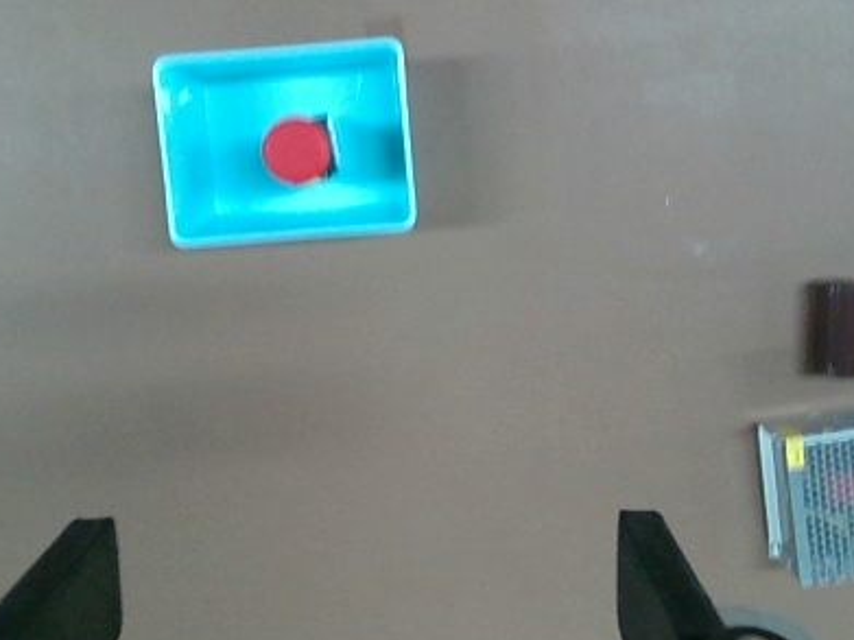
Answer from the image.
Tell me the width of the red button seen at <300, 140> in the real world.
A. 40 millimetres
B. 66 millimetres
A. 40 millimetres
